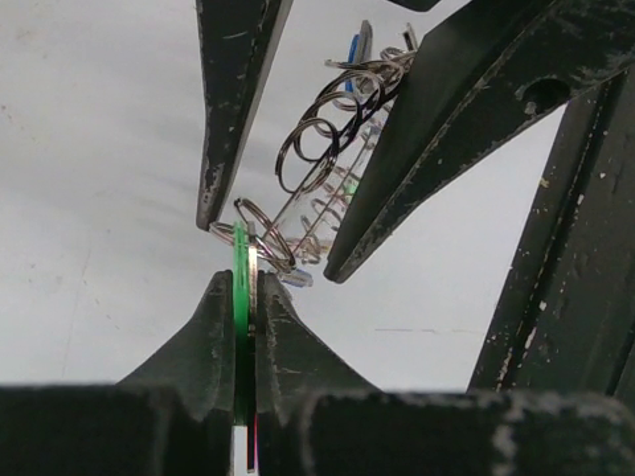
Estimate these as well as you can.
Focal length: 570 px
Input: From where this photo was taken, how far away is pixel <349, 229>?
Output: About 147 millimetres.
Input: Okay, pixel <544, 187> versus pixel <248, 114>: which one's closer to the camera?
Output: Pixel <248, 114>.
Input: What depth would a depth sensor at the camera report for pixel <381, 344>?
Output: About 428 millimetres.
